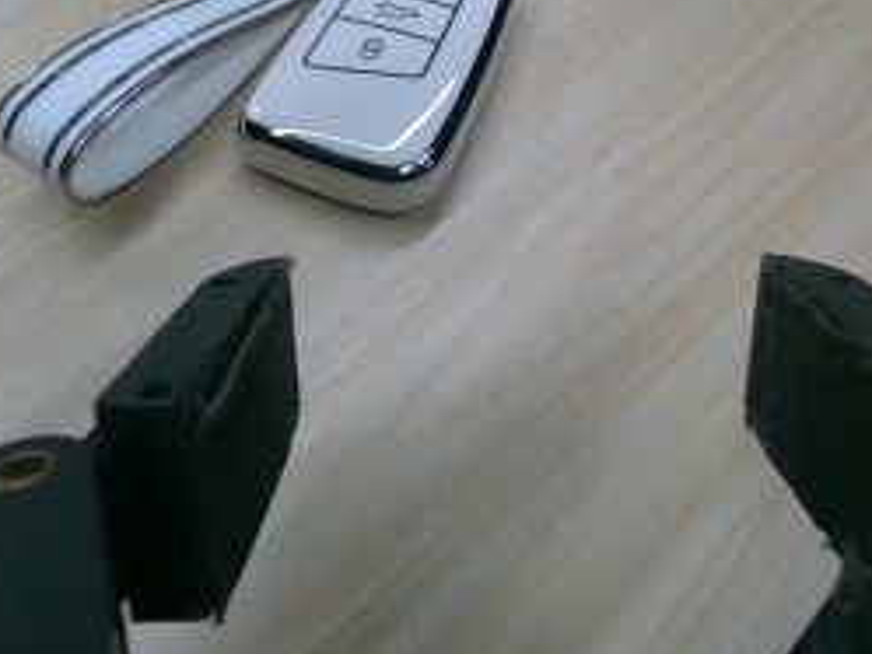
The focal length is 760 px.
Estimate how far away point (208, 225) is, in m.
0.142
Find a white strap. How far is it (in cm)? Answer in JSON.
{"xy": [127, 89], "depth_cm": 13.1}
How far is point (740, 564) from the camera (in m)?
0.123
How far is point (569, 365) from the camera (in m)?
0.136
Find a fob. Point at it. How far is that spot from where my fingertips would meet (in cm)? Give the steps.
Where the fingertips would meet: pixel (530, 302), depth ≈ 11.4 cm
Fob: pixel (365, 99), depth ≈ 13.9 cm
Forward = object depth - fingertip depth = 13.9 - 11.4 = 2.5 cm
Right of the fingertips ≈ -2.8 cm
Down from the fingertips ≈ -3.5 cm
Distance = sqrt(forward^2 + right^2 + down^2) = sqrt(2.5^2 + (-2.8)^2 + (-3.5)^2) = 5.1 cm
